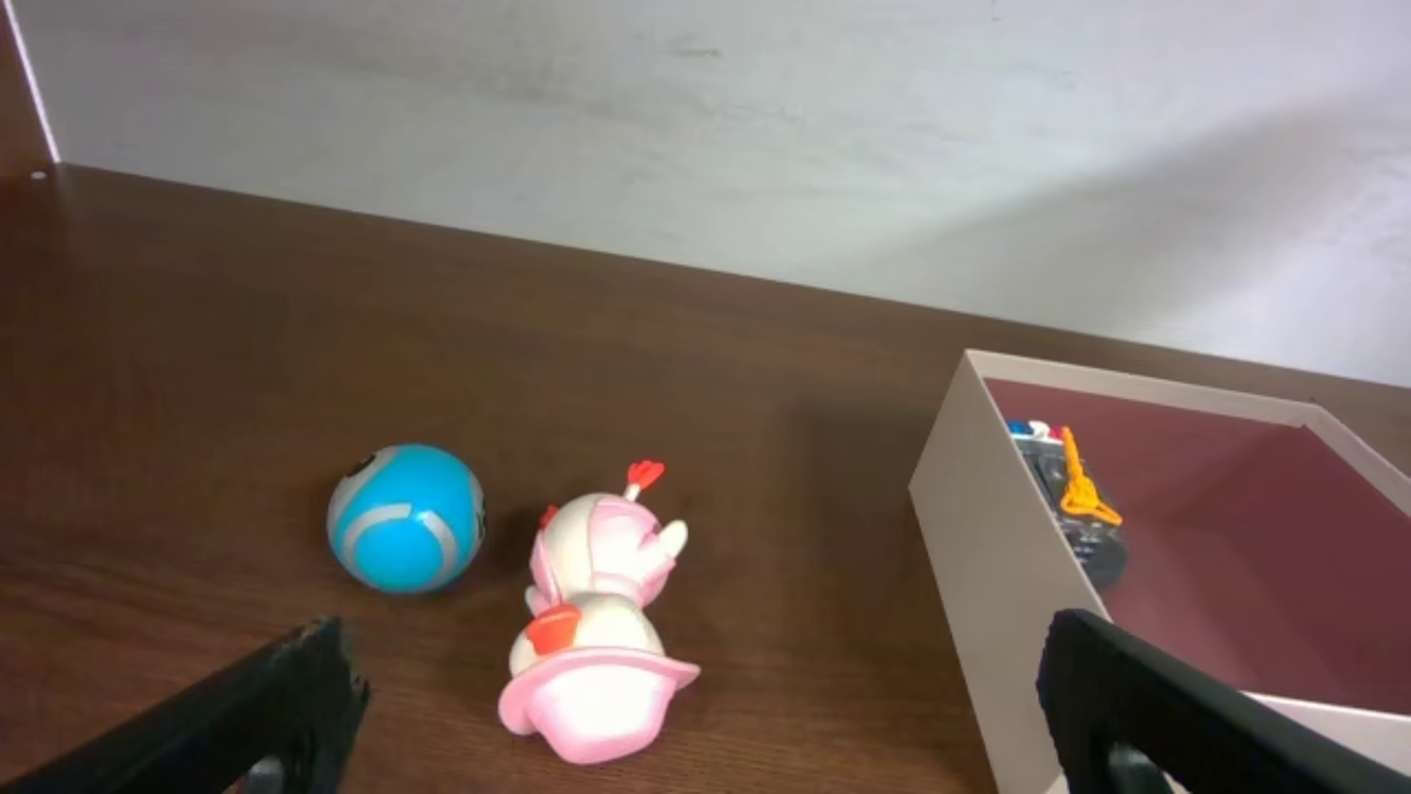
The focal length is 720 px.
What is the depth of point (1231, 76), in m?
0.529
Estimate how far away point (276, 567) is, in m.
0.298
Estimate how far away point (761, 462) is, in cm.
41.1
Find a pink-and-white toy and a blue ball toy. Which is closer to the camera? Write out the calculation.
Pink-and-white toy: pixel (596, 682), depth: about 22.7 cm
Blue ball toy: pixel (408, 499), depth: about 26.6 cm
Depths: 22.7 < 26.6
Answer: pink-and-white toy
